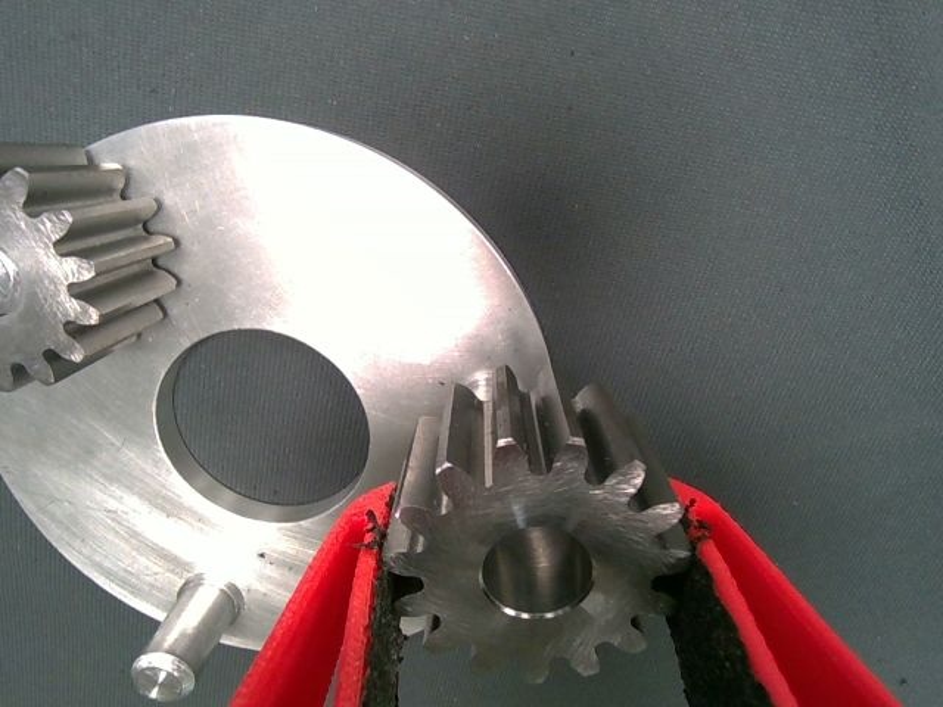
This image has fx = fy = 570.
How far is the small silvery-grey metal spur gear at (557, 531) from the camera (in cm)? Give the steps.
Real size ≈ 3.9 cm
Endpoints: (398, 493), (686, 563)
Size in pixels = √((686 - 398)² + (563 - 493)²) = 296 px
Depth = focal length · real size / size in pixels = 570 · 3.9 / 296 = 7.5 cm
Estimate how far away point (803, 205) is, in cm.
11.9
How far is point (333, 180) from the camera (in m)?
0.111
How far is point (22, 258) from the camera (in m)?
0.091
